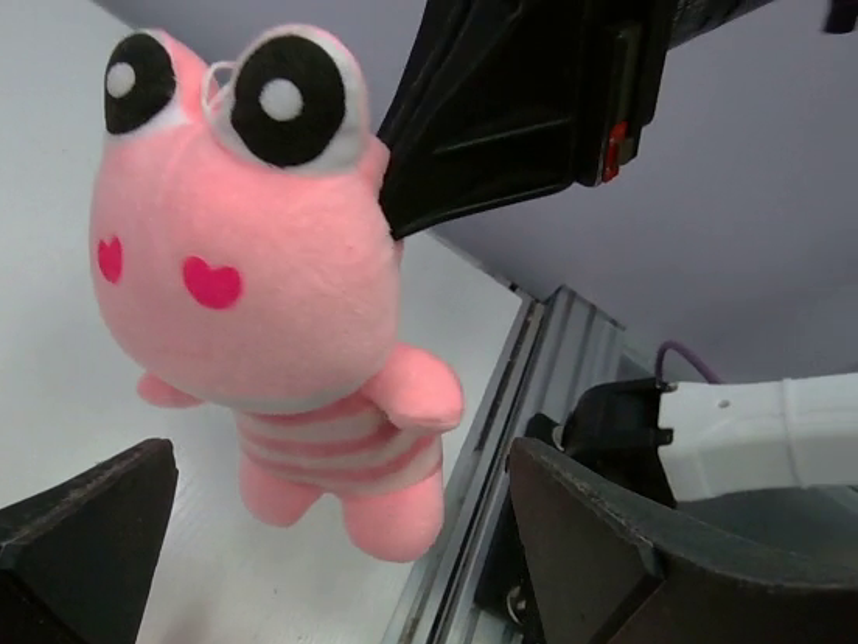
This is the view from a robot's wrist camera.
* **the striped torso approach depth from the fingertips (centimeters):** 4.2
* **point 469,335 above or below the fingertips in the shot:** above
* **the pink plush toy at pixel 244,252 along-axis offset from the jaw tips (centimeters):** 4.3
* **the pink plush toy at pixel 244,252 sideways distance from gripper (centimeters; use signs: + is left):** +2.5
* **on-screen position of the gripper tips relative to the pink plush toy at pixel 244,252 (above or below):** below
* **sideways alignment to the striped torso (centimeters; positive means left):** +0.3
